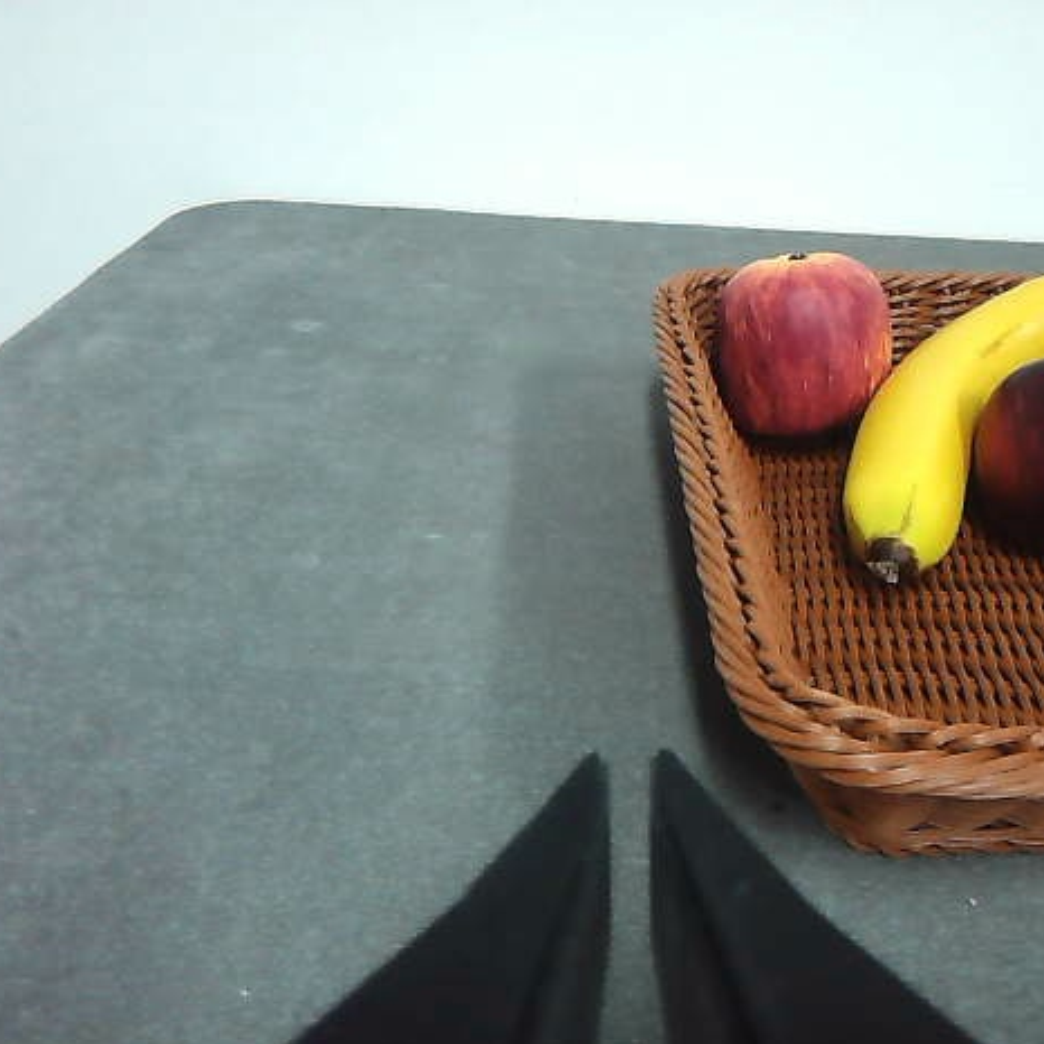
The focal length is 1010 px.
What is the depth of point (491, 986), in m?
0.075
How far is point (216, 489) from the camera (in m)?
0.382
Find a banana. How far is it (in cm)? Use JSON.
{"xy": [906, 487], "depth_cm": 31.8}
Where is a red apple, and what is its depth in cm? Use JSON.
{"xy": [805, 325], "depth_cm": 36.4}
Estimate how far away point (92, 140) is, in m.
0.651
